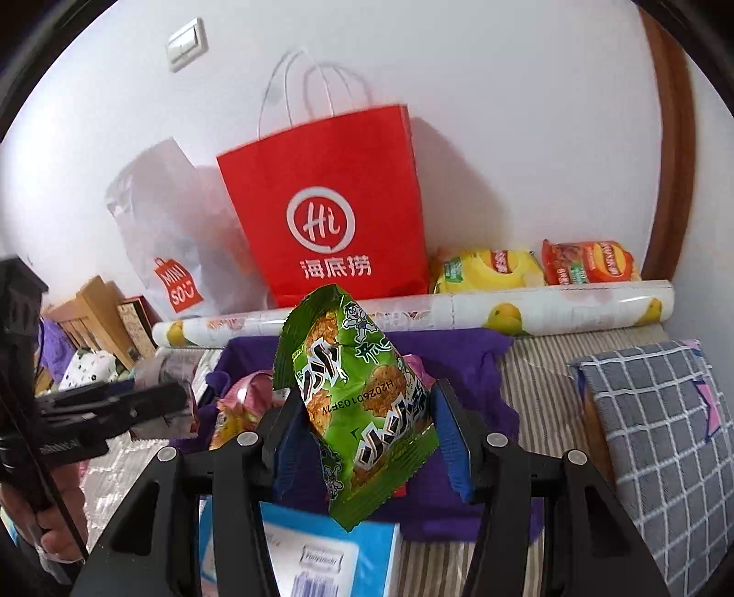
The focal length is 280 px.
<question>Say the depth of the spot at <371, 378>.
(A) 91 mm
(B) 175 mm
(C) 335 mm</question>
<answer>(A)</answer>
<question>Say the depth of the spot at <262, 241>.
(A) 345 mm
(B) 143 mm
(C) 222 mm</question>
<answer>(A)</answer>
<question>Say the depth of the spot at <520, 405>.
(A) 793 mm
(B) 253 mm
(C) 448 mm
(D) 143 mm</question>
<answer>(B)</answer>
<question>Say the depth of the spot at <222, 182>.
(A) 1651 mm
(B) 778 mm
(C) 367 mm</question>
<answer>(C)</answer>
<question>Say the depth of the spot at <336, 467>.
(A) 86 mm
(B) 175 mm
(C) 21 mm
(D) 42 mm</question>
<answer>(A)</answer>
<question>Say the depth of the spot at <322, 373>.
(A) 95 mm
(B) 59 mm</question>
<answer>(A)</answer>
